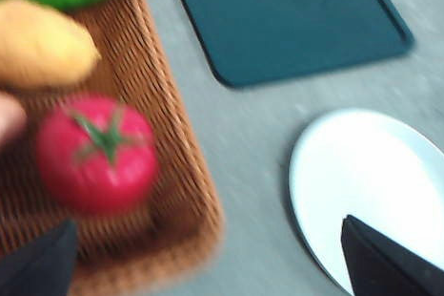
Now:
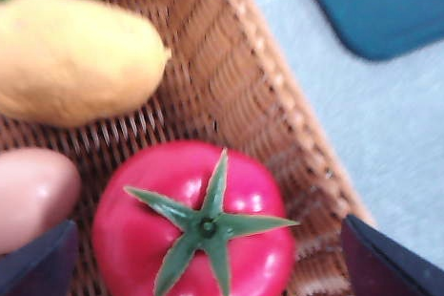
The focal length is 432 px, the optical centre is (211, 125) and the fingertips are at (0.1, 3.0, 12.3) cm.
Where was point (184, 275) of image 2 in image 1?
[90, 161]
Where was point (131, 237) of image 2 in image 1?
[60, 138]
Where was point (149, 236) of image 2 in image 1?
[71, 139]
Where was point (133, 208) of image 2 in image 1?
[65, 124]
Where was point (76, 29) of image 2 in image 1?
[43, 26]
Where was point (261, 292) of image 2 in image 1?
[134, 180]
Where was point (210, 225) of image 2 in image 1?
[110, 141]
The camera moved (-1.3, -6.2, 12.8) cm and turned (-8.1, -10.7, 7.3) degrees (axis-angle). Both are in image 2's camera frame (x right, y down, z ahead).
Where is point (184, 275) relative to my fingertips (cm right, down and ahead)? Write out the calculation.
Match in image 1: (90, 161)
Lens distortion: small
Corrected for the turn = (90, 161) rotated by (8.1, 10.7, -7.3) degrees = (175, 109)
Disparity in y = 109 - 275 = -166 px
Pixels from centre = 109 - 125 = -16 px
Depth = (focal length * move down - pixels from centre * move ahead) / disparity = (432 * (-6.2) - (-16) * 12.8) / (-166) = (-2678.4 - (-204.8)) / (-166) = -2473.6 / (-166) = 14.9 cm
Right of the camera = (x - centre x) * depth / focal length = (184 - 211) * 14.9 / 432 = -0.9 cm
Down from the camera = (y - centre y) * depth / focal length = (275 - 125) * 14.9 / 432 = 5.2 cm
Offset = (right, down, depth) - fingertips = (-0.9, 5.2, 14.9) - (0.1, 3.0, 12.3) = (-1.0, 2.2, 2.6) cm
Is that point where the fingertips would close? no
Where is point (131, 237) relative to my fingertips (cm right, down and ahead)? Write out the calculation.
Match in image 1: (60, 138)
Lens distortion: small
Corrected for the turn = (60, 138) rotated by (8.1, 10.7, -7.3) degrees = (144, 91)
Disparity in y = 91 - 237 = -146 px
Pixels from centre = 91 - 125 = -34 px
Depth = (focal length * move down - pixels from centre * move ahead) / disparity = (432 * (-6.2) - (-34) * 12.8) / (-146) = (-2678.4 - (-435.2)) / (-146) = -2243.2 / (-146) = 15.4 cm
Right of the camera = (x - centre x) * depth / focal length = (131 - 211) * 15.4 / 432 = -2.9 cm
Down from the camera = (y - centre y) * depth / focal length = (237 - 125) * 15.4 / 432 = 4.0 cm
Offset = (right, down, depth) - fingertips = (-2.9, 4.0, 15.4) - (0.1, 3.0, 12.3) = (-3.0, 1.0, 3.1) cm
Is that point where the fingertips would close? no
